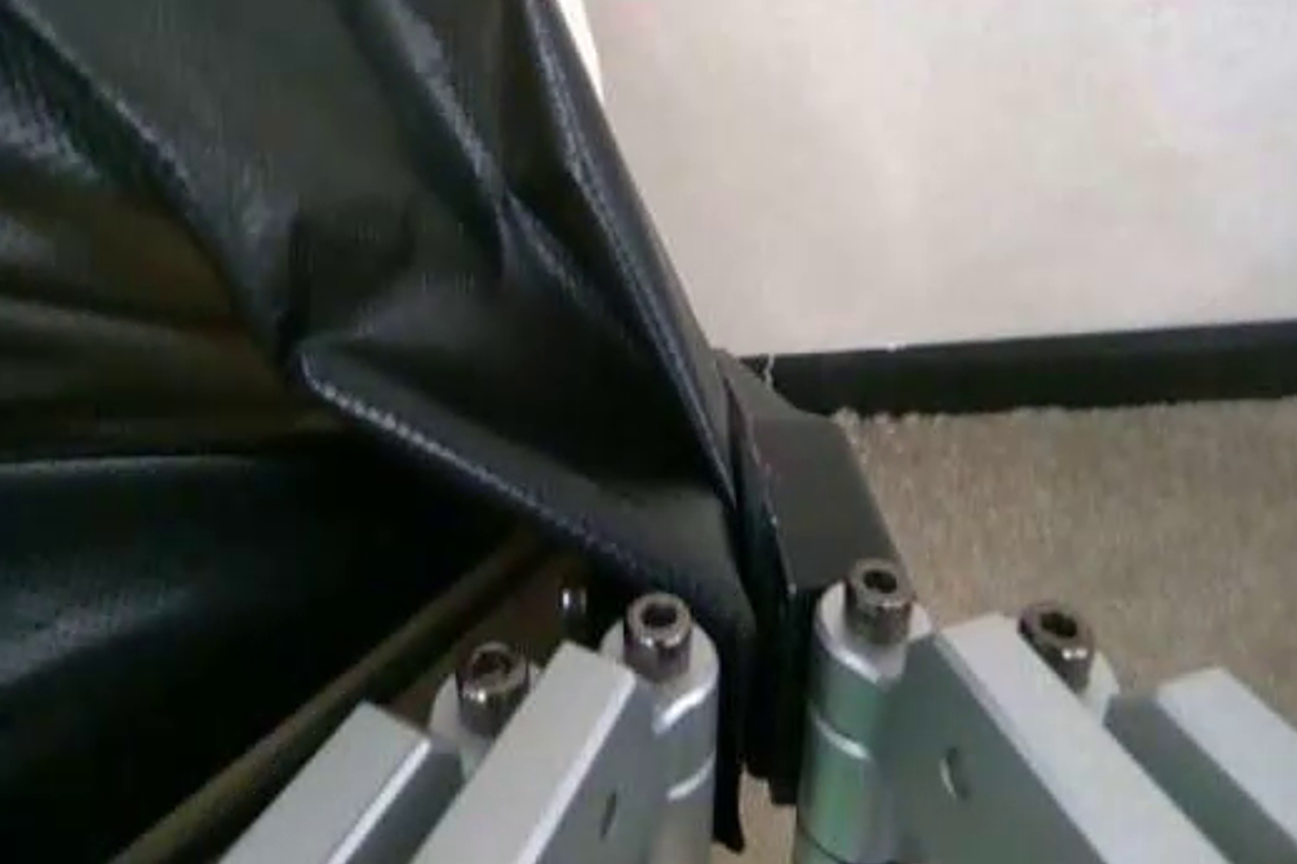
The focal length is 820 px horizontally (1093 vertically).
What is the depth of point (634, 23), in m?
0.382
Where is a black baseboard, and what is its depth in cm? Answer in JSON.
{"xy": [1117, 361], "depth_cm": 49.2}
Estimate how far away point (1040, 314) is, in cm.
48.0
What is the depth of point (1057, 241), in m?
0.440
